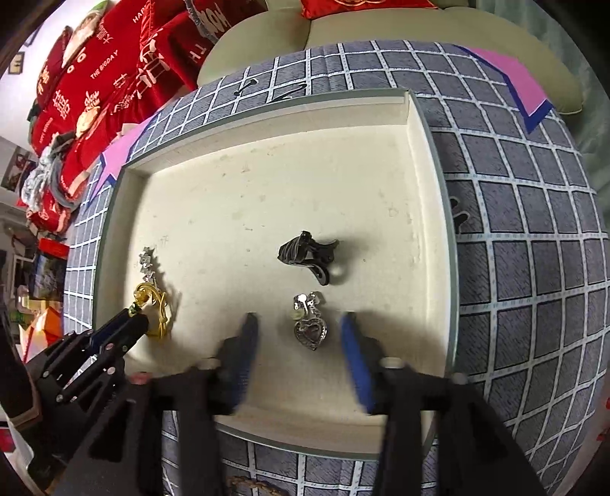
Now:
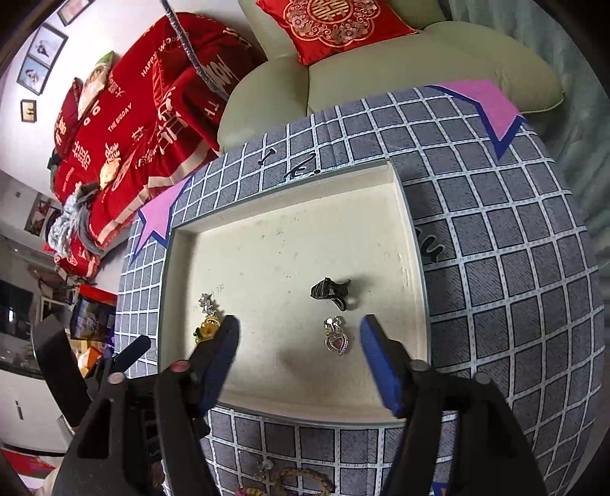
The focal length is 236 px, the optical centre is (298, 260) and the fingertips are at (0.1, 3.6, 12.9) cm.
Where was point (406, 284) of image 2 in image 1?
[417, 256]
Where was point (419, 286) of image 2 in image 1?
[442, 258]
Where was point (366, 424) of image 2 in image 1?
[340, 454]
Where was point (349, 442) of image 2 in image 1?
[317, 461]
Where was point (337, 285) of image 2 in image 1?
[319, 246]
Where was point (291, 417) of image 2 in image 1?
[245, 432]
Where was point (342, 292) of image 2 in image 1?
[325, 256]
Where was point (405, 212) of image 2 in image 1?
[427, 155]
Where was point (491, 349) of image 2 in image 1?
[510, 359]
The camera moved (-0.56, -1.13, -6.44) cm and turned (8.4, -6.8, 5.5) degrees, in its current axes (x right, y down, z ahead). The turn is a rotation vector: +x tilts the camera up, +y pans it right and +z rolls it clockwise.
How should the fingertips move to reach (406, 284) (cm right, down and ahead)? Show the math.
In image 1: (417, 256)
Lens distortion: small
With the camera's turn undone = (417, 256) rotated by (-8.4, 6.8, -5.5) degrees = (456, 278)
Disparity in x = 456 - 406 = 50 px
Pixels from centre = 456 - 298 = 158 px
Depth = (focal length * move right - pixels from centre * move ahead) / disparity = (236 * (-0.56) - 158 * (-6.44)) / 50 = (-132.16 - (-1017.52)) / 50 = 885.36 / 50 = 17.7 cm
Right of the camera: about 8.8 cm
Down from the camera: about 1.9 cm
From the fingertips = (right, down, depth) - fingertips = (8.8, 1.9, 17.7) - (0.1, 3.6, 12.9) = (8.7, -1.7, 4.8) cm
Between the fingers? no
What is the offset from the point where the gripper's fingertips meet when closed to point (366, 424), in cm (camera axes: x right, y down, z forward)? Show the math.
In image 1: (340, 454)
Lens distortion: too large to triangulate
Depth: about 12.9 cm
Right of the camera: about 4.7 cm
Down from the camera: about 11.3 cm
From the fingertips = (right, down, depth) - fingertips = (4.7, 11.3, 12.9) - (0.1, 3.6, 12.9) = (4.6, 7.7, 0.0) cm
Between the fingers? no
